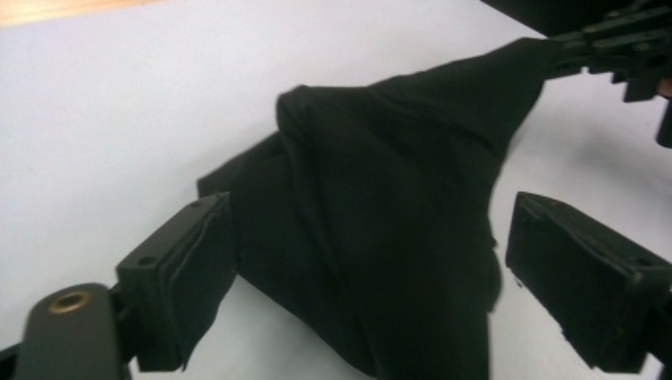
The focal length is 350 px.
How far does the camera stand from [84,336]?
5.2 centimetres

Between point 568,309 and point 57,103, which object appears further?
point 57,103

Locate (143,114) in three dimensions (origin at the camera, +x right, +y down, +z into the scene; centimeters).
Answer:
(-12.7, -5.0, 22.5)

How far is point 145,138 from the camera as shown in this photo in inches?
8.38

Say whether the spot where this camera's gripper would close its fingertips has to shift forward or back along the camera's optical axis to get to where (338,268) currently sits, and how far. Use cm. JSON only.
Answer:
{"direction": "forward", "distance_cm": 5.0}

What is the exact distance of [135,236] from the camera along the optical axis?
0.174 m

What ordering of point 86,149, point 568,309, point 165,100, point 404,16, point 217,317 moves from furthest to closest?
point 404,16 > point 165,100 > point 86,149 > point 217,317 > point 568,309

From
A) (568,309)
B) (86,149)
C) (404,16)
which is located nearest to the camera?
(568,309)

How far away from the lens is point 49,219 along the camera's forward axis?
0.557 ft

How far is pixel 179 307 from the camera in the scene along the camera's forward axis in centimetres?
6.5

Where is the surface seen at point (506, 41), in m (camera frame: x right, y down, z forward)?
(0.205, -0.179, 0.412)

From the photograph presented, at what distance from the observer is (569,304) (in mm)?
74

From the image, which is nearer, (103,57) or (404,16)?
(103,57)

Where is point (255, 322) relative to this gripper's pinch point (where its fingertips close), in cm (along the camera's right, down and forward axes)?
(-4.7, 5.5, 4.8)

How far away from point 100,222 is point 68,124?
78 millimetres

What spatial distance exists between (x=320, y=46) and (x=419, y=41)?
0.379 ft

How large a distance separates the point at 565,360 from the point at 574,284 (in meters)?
0.154

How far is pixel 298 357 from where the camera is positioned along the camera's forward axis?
0.157 metres

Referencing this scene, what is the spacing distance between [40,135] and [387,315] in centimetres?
21.9

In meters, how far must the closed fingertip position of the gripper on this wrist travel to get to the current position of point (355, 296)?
0.060

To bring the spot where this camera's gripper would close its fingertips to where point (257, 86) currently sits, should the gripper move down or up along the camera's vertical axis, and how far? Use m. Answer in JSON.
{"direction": "up", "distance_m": 0.088}

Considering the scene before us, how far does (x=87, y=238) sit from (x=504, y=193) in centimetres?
26.1

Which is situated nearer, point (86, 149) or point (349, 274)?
point (349, 274)

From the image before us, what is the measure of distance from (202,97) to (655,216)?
0.365m

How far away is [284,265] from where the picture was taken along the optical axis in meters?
0.163

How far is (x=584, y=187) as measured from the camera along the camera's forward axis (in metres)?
0.278

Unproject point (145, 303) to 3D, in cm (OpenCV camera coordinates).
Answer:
(-3.4, 2.0, 6.1)
